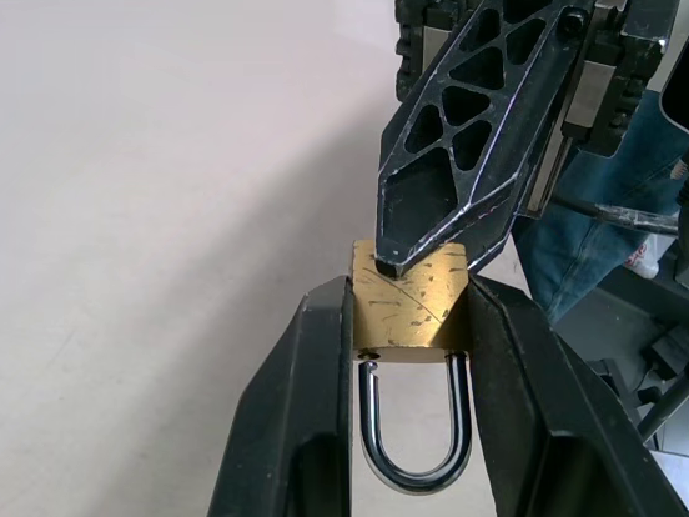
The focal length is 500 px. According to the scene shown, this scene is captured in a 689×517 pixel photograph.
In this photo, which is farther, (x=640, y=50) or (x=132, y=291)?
(x=132, y=291)

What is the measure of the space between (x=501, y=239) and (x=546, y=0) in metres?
0.055

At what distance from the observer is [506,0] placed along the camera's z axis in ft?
0.355

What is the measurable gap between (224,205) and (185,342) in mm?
82

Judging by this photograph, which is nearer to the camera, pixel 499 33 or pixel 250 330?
pixel 499 33

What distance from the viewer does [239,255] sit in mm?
237

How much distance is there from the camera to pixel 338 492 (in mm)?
66

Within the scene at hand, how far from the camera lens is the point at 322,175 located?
290 millimetres

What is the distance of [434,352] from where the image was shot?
9.5cm

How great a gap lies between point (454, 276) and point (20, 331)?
0.561ft

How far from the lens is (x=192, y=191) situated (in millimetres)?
257

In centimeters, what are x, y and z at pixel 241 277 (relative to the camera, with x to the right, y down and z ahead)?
(-4.7, 0.9, 22.9)

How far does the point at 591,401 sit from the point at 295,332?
0.045 metres

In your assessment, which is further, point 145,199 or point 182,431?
point 145,199

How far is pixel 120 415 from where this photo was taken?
0.178 m

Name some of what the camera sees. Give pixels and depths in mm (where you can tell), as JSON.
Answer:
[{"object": "silvery shackle", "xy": [416, 430]}, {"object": "brass padlock", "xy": [406, 309], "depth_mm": 95}]

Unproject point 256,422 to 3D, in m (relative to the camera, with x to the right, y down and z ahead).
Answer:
(-0.012, 0.022, 0.067)

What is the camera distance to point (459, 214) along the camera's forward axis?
3.32 inches
